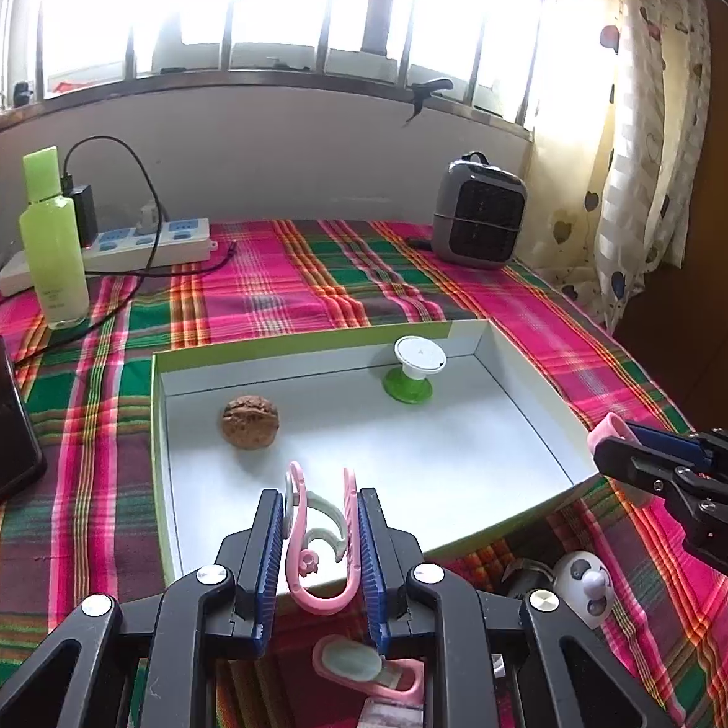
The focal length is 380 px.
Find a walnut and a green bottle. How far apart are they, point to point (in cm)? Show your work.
Walnut: at (250, 420), depth ≈ 19.4 cm
Green bottle: at (50, 238), depth ≈ 22.0 cm
Offset across the image ≈ 21.8 cm
Depth offset = 22.0 − 19.4 = 2.6 cm
Distance = √(offset across the image² + depth offset²) = √(21.8² + 2.6²) = 22.0 cm
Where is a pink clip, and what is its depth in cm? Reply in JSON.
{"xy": [302, 562], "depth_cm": 10.4}
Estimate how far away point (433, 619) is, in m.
0.066
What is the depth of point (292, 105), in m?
0.429
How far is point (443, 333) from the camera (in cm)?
26.3
